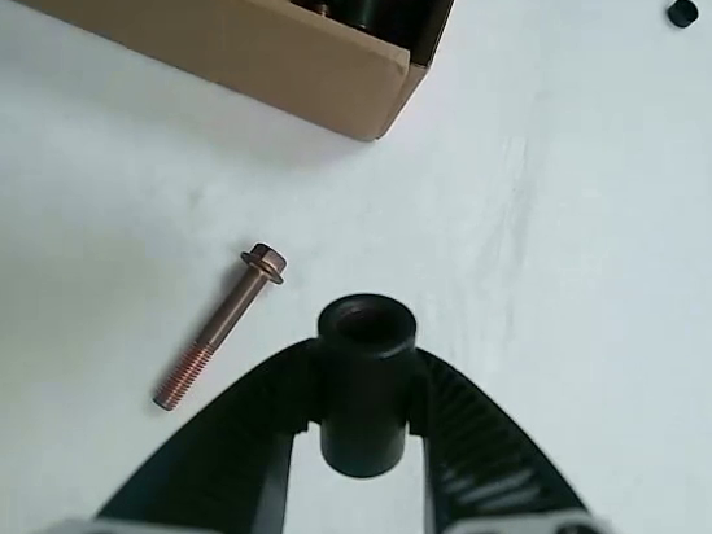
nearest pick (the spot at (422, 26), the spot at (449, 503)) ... spot at (449, 503)
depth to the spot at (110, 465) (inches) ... 8.6
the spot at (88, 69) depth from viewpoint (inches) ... 10.2
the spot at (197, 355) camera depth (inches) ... 9.0
